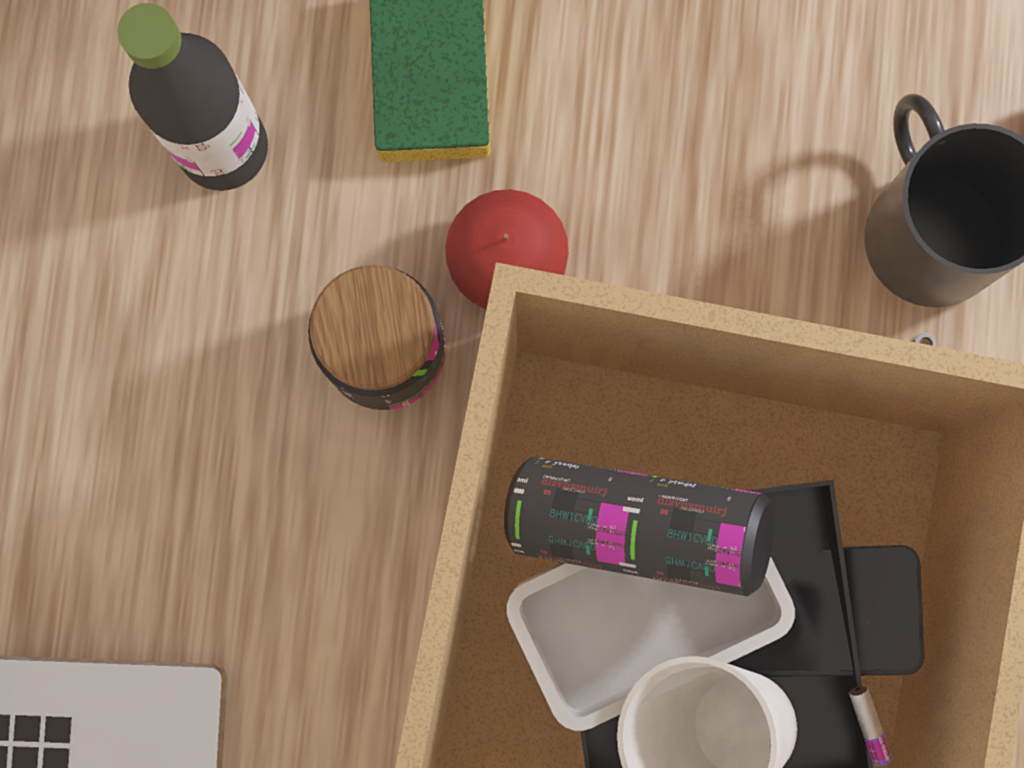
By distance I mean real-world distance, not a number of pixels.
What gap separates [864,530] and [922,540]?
3.7 cm

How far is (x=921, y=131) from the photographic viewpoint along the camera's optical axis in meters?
1.14

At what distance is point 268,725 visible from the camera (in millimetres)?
1094

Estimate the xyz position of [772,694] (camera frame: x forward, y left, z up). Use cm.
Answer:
(92.3, -13.7, -16.3)

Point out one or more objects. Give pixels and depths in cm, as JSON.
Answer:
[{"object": "cup", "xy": [706, 720], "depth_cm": 98.0}, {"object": "tray", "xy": [632, 633], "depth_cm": 95.7}]

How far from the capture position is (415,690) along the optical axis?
0.88 metres

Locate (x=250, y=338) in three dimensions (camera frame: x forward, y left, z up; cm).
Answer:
(112.4, 16.7, 2.9)

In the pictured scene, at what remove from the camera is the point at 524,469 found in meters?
0.93

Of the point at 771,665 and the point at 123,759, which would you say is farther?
the point at 123,759

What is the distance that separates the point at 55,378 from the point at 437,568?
14.15 inches

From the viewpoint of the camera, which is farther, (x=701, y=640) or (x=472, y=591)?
(x=472, y=591)

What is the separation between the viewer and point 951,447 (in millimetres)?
1080

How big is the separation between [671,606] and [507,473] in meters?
0.19

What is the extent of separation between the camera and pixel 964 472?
1033mm

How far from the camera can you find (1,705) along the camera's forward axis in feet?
3.56

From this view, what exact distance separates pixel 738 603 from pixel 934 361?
17.0 centimetres

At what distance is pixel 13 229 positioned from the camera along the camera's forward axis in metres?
1.13

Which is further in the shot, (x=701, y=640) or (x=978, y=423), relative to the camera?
(x=978, y=423)
